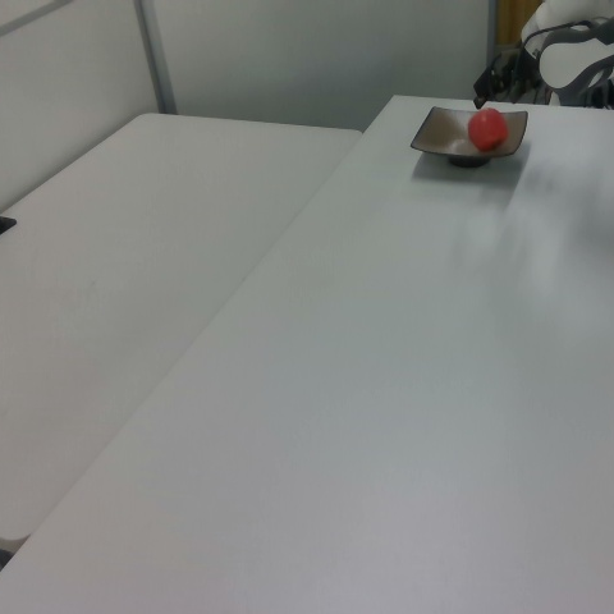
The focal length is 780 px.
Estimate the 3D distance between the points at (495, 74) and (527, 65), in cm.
5.8
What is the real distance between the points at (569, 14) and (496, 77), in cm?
18.3
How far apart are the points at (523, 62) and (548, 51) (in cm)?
17.0
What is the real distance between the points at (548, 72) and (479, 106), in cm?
28.7
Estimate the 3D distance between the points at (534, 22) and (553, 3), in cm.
5.6
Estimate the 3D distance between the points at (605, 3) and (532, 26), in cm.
13.6
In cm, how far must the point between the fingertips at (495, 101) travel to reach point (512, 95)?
4.0
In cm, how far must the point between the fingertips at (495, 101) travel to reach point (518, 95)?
4.5
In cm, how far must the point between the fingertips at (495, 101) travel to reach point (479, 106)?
4.7
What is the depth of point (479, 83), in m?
1.420
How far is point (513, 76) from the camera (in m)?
1.397
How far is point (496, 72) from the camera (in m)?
1.385
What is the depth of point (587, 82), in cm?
117.2
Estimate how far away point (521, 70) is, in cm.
136.5
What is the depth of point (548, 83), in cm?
120.8
